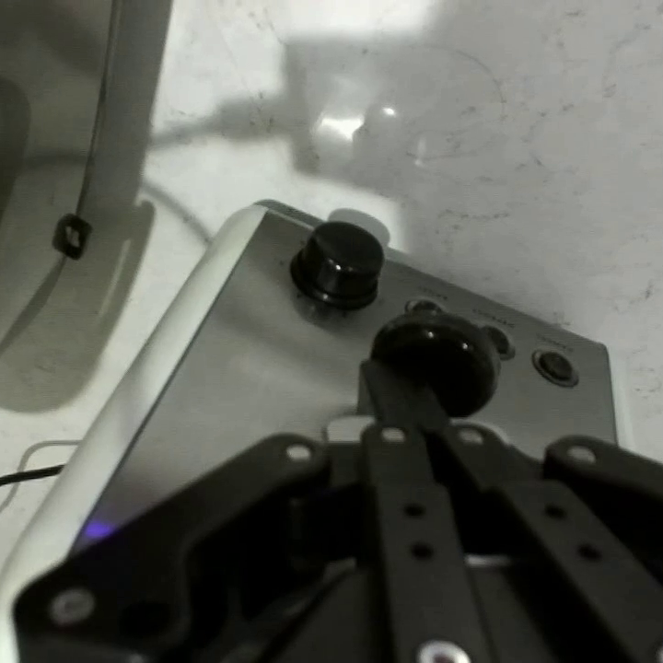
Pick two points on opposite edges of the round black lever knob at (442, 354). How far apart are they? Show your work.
Real span ≈ 3.0 cm
Opposite edges: (394, 319), (494, 393)
Apparent span = √((494 − 394)² + (393 − 319)²) = 124 px
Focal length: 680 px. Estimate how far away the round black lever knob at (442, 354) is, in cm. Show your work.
Distance from the camera = focal length × real span ÷ apparent span = 680 × 3.0 ÷ 124 = 16.5 cm
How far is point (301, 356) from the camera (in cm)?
19.7
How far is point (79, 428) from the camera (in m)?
0.42
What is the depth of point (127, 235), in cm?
30.4
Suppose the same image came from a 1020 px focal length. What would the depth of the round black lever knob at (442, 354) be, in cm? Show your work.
Distance from the camera = focal length × real span ÷ apparent span = 1020 × 3.0 ÷ 124 = 24.7 cm
